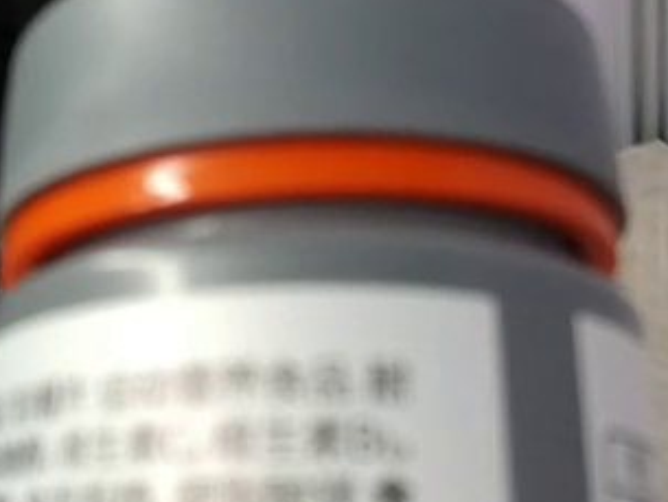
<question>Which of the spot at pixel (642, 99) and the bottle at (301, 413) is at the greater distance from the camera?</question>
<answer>the spot at pixel (642, 99)</answer>
